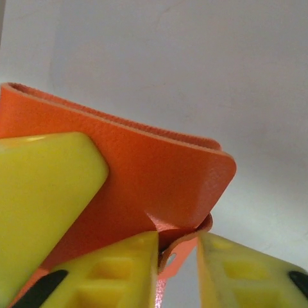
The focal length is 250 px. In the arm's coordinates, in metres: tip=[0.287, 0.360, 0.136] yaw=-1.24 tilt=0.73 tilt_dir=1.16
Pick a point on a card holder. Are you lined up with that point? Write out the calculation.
Card holder: pixel (144, 179)
Going straight down, the gripper lands at: (178, 244)
Gap right in the image ≈ 0.000 m
Gap up in the image ≈ 0.025 m
Image right, in the arm's axes = (cos(yaw), sin(yaw)) = (cos(-1.24), sin(-1.24)) = (0.325, -0.946)
Image up, in the arm's axes = (-sin(yaw), cos(yaw)) = (0.946, 0.325)
Move = gap right × image right + gap up × image up = 0.000 × (0.325, -0.946) + 0.025 × (0.946, 0.325) = (0.024, 0.008) m
New position = tip + move = (0.287, 0.360) + (0.024, 0.008) = (0.311, 0.368) m
Length of the move = √(0.024² + 0.008²) = 0.025 m
Lined up (within 0.02 m)? 0.025 ≥ 0.02, so no
